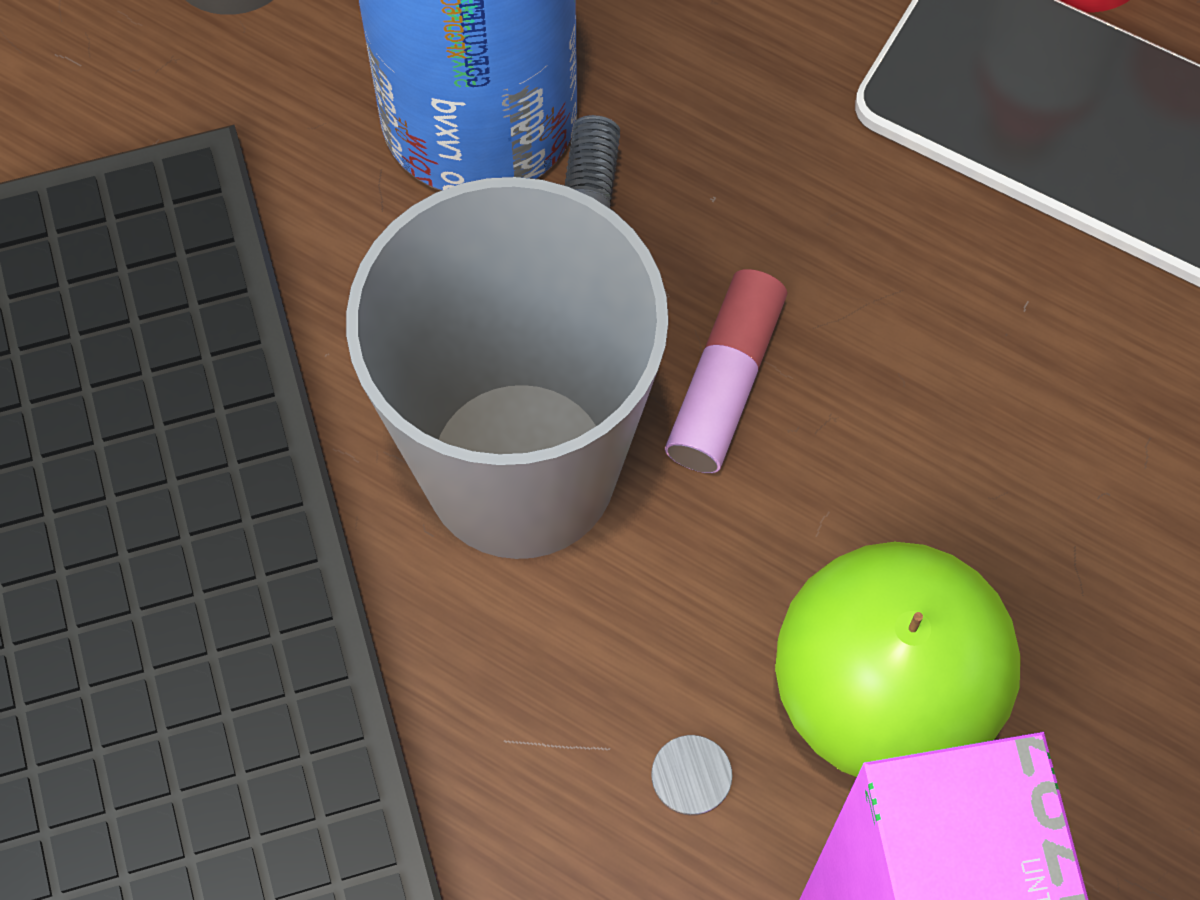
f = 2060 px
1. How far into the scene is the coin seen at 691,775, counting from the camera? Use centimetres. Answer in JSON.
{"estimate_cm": 60.5}
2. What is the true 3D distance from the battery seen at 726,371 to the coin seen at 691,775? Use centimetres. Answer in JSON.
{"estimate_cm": 12.5}
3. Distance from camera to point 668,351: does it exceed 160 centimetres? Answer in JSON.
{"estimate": false}
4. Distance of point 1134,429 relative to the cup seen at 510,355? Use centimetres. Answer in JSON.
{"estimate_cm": 19.9}
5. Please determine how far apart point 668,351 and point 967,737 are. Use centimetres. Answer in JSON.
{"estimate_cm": 16.8}
